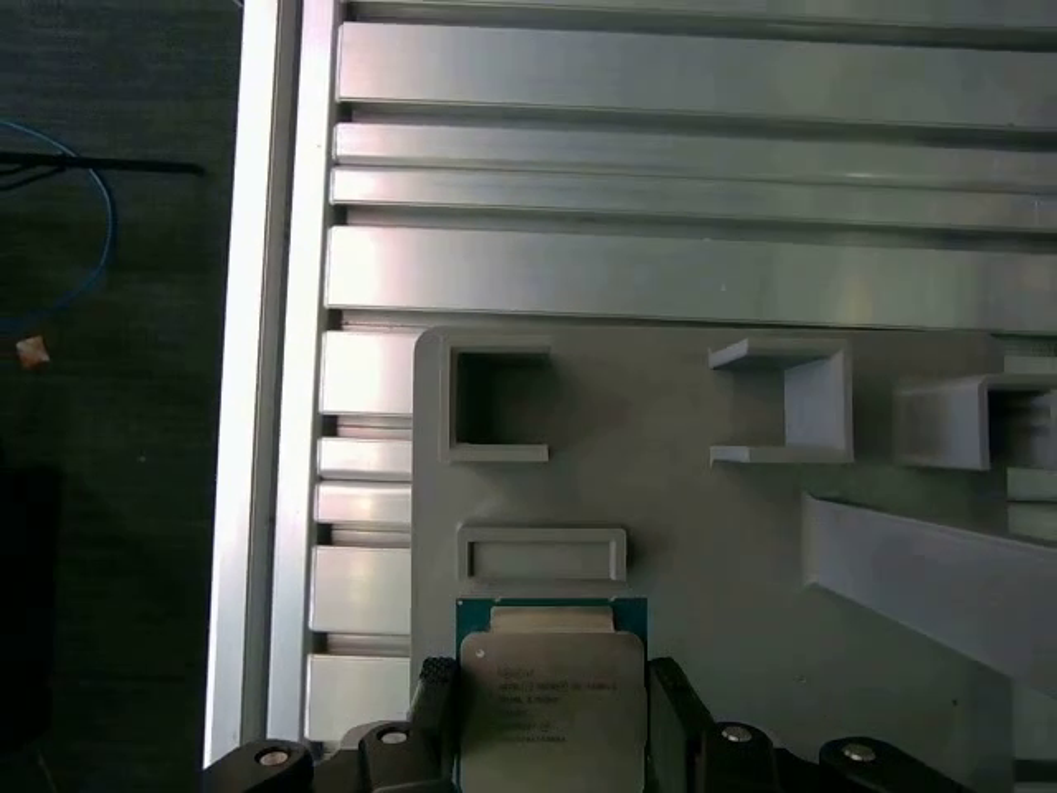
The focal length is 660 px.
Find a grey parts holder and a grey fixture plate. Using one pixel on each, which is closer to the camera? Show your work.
Grey parts holder: at (981, 422), depth ≈ 19.9 cm
Grey fixture plate: at (630, 408), depth ≈ 23.7 cm
Depths: 19.9 < 23.7
Answer: grey parts holder
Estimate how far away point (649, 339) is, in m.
0.239
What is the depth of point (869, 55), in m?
0.248
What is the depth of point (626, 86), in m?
0.247
